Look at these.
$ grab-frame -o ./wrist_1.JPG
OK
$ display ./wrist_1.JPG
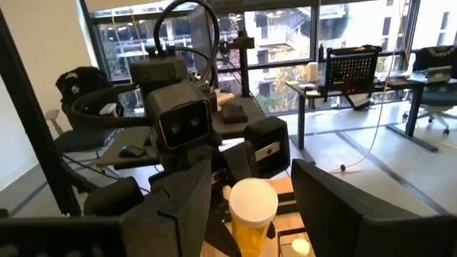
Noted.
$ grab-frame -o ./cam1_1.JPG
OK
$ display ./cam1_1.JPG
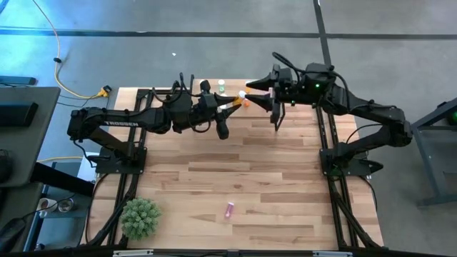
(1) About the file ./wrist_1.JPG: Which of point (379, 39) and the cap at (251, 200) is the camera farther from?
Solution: point (379, 39)
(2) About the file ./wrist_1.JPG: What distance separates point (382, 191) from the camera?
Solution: about 2.01m
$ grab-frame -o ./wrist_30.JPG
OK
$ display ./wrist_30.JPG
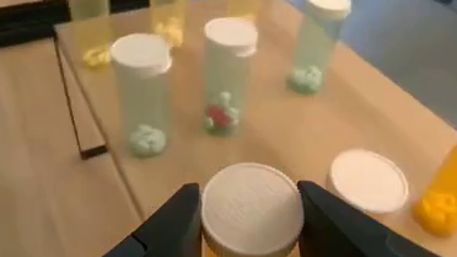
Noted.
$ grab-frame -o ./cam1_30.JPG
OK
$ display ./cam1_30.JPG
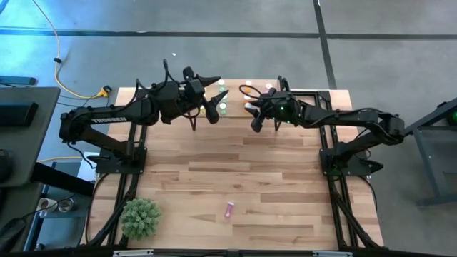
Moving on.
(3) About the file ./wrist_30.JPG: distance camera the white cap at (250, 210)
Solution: about 0.10m
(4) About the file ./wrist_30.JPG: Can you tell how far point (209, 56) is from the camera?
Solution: about 0.20m
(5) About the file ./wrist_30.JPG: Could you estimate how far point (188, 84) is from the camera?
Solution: about 0.26m
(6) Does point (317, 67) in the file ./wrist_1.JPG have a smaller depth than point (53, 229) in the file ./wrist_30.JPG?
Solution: no
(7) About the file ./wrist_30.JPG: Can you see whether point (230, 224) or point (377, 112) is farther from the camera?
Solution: point (377, 112)
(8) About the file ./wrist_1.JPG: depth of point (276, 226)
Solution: about 0.66m
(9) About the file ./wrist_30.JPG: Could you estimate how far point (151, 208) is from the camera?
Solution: about 0.19m
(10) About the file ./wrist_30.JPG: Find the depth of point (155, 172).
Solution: about 0.20m
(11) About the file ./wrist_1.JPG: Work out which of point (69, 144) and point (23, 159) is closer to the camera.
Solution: point (69, 144)
